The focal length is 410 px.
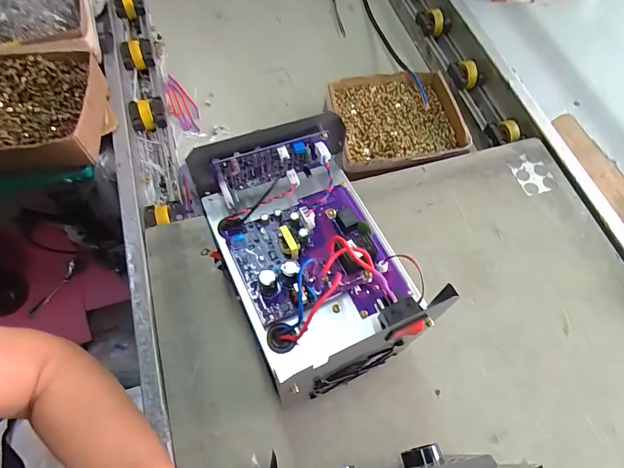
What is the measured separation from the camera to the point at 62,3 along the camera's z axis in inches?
27.55

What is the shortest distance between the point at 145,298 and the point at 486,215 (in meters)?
0.46

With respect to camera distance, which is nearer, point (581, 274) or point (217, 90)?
point (581, 274)

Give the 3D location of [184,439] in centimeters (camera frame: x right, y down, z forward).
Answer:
(-13.2, 21.4, 41.3)

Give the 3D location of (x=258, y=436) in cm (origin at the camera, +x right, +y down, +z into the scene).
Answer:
(-5.6, 21.3, 41.5)

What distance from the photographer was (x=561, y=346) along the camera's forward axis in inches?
18.87

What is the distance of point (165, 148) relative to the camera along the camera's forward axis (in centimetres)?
67.6

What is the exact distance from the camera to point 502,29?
79.3 cm

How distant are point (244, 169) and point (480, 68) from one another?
0.55 meters

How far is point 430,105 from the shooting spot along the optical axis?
0.72 meters

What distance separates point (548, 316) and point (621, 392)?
109 mm

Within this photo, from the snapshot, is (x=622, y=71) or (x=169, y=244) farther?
(x=622, y=71)

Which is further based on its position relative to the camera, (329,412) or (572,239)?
(572,239)

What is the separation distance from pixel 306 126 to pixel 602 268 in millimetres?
434

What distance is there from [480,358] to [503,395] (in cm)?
4.6

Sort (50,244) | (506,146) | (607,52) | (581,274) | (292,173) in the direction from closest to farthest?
(292,173)
(581,274)
(506,146)
(50,244)
(607,52)

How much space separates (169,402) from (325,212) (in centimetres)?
26.6

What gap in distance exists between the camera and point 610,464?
1.358ft

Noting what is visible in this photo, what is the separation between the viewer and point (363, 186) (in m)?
0.59

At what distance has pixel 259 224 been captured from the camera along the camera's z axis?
0.39 meters

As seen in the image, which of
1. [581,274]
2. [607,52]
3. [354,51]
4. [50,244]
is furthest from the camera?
[607,52]

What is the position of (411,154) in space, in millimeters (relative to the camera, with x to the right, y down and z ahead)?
(161, -126, 661)

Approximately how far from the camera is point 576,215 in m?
0.57
